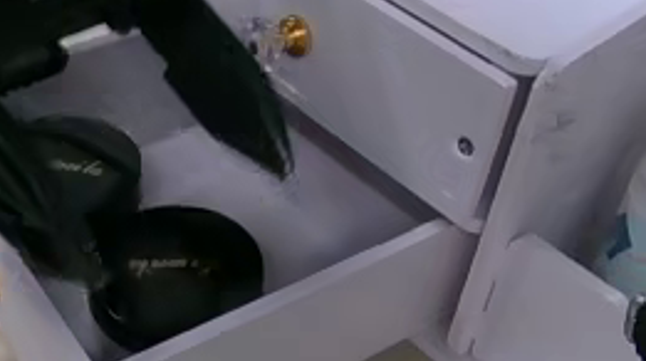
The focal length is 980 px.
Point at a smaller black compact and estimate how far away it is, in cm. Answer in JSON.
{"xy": [184, 265], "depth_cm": 29.6}
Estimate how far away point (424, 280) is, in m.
0.303
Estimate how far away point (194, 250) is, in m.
0.298
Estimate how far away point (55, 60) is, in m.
0.294
